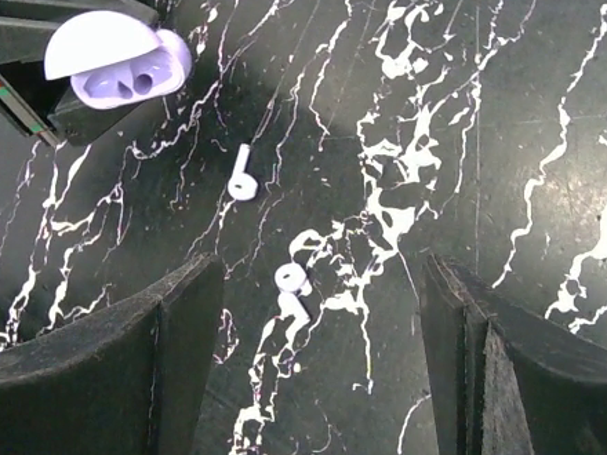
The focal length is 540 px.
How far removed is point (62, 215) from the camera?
0.398 m

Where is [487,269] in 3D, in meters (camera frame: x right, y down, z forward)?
(0.088, 0.020, 0.253)

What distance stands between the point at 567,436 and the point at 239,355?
10.79 inches

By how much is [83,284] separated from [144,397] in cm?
31.5

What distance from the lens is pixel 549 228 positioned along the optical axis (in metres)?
0.241

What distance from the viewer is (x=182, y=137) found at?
35.0 cm

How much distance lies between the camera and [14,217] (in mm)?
423

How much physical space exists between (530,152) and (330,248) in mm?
114

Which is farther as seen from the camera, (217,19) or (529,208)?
(217,19)

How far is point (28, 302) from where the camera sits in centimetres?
40.8

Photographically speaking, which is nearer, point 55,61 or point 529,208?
point 55,61

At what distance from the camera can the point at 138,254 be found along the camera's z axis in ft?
1.181

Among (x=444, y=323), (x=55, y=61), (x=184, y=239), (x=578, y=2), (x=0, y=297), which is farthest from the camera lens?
(x=0, y=297)

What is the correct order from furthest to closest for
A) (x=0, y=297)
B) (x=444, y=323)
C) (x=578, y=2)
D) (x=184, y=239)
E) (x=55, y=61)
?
(x=0, y=297) → (x=184, y=239) → (x=578, y=2) → (x=55, y=61) → (x=444, y=323)

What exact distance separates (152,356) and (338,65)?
238mm

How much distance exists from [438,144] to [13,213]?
0.326m

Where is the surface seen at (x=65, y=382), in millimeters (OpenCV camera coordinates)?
(-28, 18, 66)

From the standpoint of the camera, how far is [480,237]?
10.07 inches

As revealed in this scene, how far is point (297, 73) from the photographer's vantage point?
313 millimetres

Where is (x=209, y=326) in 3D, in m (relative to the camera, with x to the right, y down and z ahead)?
(-0.023, 0.024, 0.135)

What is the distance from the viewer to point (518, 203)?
0.815 ft

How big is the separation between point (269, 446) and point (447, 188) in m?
0.170

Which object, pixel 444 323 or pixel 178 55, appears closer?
pixel 444 323
